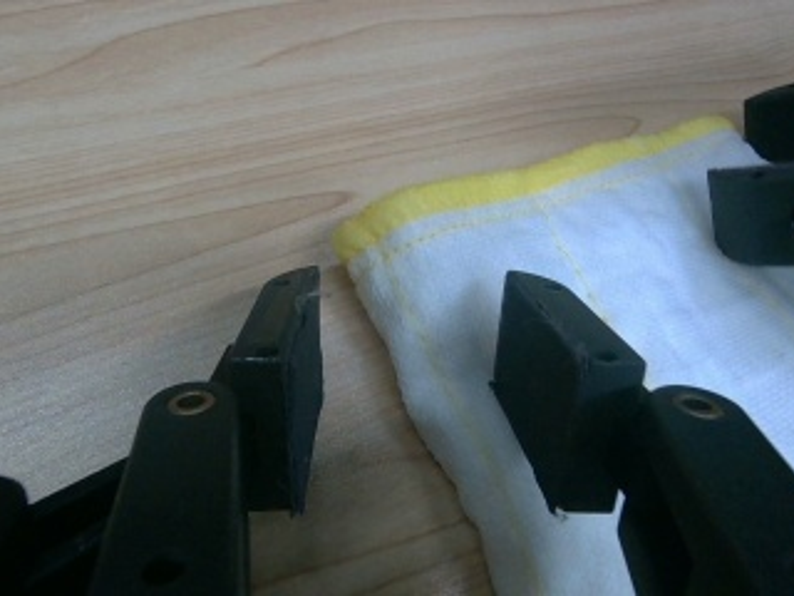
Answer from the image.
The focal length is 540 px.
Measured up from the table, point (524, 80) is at 0.0 cm.
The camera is 10.4 cm above the table.
